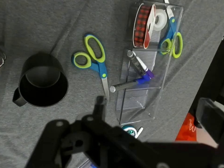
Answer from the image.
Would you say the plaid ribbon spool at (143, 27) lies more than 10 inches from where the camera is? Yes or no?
Yes.
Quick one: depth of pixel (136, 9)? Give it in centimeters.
Its depth is about 43.1 centimeters.
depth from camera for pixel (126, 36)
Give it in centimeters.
Maybe 45.2 centimeters.
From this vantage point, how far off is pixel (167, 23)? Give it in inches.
19.0 inches from the camera.
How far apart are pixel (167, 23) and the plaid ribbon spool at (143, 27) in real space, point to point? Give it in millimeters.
It comes to 161 millimeters.
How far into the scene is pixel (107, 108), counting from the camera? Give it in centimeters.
Depth: 52.3 centimeters.
